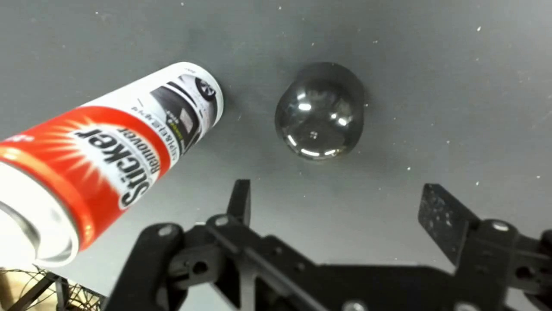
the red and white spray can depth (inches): 4.6
